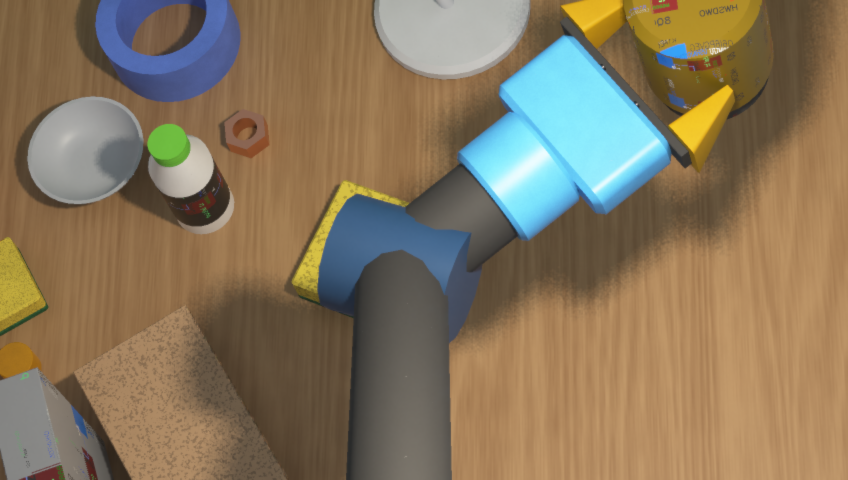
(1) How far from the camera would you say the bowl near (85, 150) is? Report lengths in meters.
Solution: 1.74 metres
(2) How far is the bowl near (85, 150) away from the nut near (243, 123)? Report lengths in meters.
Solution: 0.13 metres
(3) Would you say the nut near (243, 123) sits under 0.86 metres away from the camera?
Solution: No
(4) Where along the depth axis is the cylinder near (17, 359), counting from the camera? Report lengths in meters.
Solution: 1.65 metres
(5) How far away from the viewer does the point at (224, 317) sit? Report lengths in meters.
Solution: 1.66 metres
